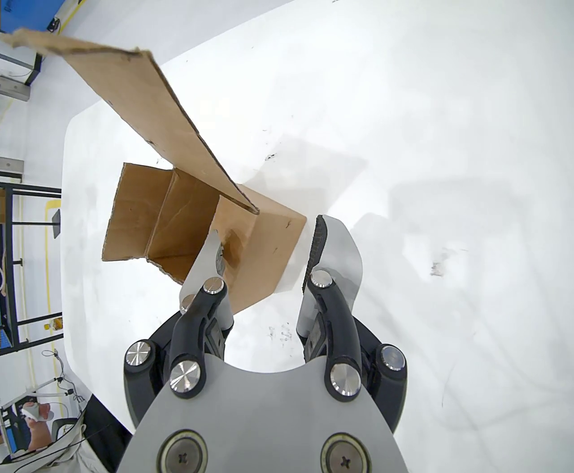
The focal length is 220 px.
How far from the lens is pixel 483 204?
125mm

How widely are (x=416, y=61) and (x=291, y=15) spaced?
127 millimetres

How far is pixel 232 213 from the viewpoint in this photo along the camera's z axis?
0.13 m

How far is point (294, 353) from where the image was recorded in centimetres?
19.7

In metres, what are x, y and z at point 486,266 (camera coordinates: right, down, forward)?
(0.139, 0.022, 0.125)

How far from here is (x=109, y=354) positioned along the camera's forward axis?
0.39 m

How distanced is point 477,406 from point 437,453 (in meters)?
0.05

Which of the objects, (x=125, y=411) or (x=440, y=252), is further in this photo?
(x=125, y=411)

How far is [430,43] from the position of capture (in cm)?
13.4

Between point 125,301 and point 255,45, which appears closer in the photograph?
point 255,45

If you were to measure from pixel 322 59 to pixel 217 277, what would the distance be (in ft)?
0.66

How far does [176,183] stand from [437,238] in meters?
0.19

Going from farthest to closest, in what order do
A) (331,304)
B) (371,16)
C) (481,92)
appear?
1. (371,16)
2. (481,92)
3. (331,304)

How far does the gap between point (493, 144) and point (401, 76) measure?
79 millimetres

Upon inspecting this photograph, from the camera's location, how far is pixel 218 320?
8.3 centimetres

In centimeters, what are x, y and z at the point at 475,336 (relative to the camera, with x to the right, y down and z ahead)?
(13.6, 6.8, 12.8)

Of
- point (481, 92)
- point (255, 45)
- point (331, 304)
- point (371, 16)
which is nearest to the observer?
point (331, 304)

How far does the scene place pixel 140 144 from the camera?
1.049 feet

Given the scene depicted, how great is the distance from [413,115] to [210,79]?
22.0 centimetres

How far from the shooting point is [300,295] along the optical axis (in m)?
0.19

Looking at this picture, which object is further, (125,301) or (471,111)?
(125,301)

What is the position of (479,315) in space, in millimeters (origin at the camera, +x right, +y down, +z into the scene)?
(137, 54, 127)

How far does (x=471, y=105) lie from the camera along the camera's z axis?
0.412 ft
